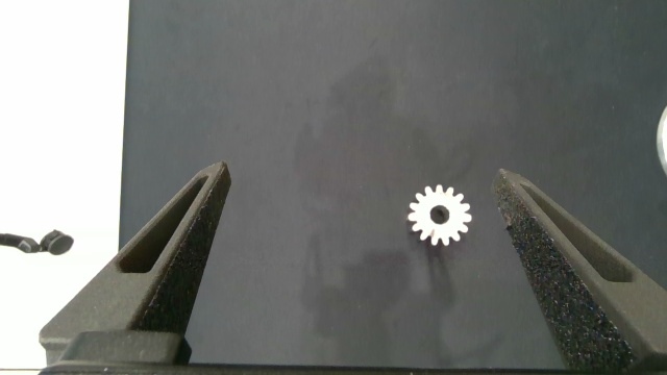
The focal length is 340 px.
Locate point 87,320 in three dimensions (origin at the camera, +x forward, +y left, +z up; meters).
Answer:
(0.066, 0.049, -0.026)

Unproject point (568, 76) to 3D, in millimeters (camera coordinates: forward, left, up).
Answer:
(320, -224, 106)

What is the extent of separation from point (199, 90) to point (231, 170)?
0.10 metres

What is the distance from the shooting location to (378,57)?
1.140 feet

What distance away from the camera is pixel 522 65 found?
1.073 ft

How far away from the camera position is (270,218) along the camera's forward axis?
1.093ft

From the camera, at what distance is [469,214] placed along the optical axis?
30.9 centimetres

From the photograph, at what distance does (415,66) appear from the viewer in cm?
34.1

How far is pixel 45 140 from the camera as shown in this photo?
15.08 inches

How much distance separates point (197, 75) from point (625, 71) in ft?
1.40

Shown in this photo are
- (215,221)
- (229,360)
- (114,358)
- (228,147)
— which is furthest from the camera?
(228,147)

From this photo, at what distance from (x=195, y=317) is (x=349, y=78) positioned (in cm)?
28.2

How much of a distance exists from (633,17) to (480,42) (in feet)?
0.46

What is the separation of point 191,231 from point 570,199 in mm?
327

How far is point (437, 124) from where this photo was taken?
328 mm

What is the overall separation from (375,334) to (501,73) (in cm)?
27.6

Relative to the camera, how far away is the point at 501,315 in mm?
292

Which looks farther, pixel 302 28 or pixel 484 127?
pixel 302 28

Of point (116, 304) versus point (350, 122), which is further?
point (350, 122)

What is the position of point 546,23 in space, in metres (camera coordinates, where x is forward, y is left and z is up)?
(0.331, -0.211, 0.162)

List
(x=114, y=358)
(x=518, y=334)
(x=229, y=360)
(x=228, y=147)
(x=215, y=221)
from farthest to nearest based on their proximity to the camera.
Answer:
(x=228, y=147) → (x=229, y=360) → (x=518, y=334) → (x=215, y=221) → (x=114, y=358)

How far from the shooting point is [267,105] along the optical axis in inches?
13.93

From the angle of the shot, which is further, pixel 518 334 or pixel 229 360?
pixel 229 360
